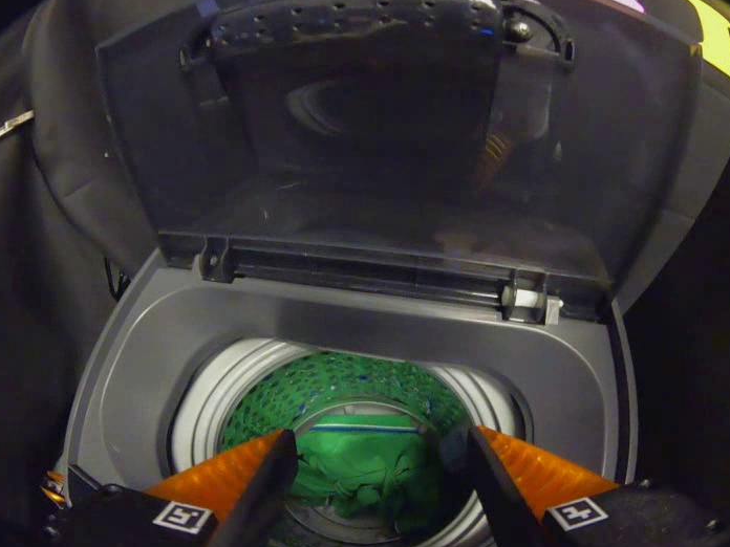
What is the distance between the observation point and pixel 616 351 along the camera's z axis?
170 mm

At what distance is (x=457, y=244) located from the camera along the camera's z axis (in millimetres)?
204

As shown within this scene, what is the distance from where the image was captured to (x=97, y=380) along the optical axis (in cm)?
18.5

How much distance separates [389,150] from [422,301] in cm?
10.5

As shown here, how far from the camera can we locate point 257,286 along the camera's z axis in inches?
9.21

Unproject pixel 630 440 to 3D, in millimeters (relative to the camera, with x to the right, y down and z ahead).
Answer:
(150, 106, 127)

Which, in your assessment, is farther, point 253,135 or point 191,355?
point 191,355

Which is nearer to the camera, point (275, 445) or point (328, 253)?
point (275, 445)

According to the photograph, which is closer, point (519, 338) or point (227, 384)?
point (519, 338)

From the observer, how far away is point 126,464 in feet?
0.54

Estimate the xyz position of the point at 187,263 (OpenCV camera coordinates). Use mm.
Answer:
(-147, -12, 258)

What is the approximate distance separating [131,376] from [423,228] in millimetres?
245

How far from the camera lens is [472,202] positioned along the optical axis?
7.27 inches

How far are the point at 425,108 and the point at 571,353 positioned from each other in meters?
0.18

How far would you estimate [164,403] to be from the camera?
228 millimetres

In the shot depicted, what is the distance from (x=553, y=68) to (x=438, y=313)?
0.562 feet

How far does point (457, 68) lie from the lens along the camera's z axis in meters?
0.13

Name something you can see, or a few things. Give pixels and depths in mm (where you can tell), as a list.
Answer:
- washing machine (146, 377): 220 mm
- lid (387, 125): 161 mm
- green clothes (367, 482)
